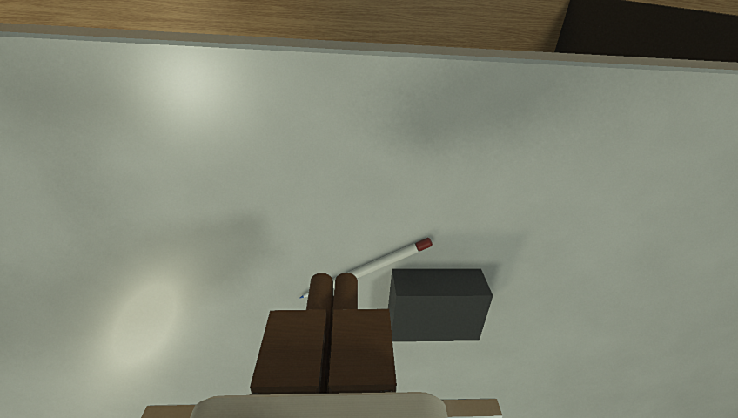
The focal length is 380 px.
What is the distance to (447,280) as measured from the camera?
28.5 cm

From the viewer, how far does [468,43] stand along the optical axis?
0.939 m

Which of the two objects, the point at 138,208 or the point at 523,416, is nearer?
the point at 138,208

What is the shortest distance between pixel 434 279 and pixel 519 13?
2.839 feet

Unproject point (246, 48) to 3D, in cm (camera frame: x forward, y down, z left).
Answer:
(20.4, -8.6, 6.5)

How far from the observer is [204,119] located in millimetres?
223

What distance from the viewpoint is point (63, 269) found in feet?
0.912

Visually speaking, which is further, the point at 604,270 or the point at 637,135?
the point at 604,270

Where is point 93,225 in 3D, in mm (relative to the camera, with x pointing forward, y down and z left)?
(259, 12, 187)

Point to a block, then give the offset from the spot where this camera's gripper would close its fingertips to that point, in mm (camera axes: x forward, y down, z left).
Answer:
[438,304], offset (116, 36, -64)

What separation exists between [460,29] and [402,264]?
2.662 feet

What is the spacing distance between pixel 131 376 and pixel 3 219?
0.578 ft

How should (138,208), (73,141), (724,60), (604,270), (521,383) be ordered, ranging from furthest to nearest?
1. (724,60)
2. (521,383)
3. (604,270)
4. (138,208)
5. (73,141)

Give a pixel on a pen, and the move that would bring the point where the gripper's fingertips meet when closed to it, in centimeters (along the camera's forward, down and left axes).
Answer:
(388, 259), offset (12.0, 0.4, -2.9)

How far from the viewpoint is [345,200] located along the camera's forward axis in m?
0.258

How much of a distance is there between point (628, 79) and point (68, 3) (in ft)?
3.614

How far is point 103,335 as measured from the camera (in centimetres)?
31.7

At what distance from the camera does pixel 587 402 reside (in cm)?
41.2

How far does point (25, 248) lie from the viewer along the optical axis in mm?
266
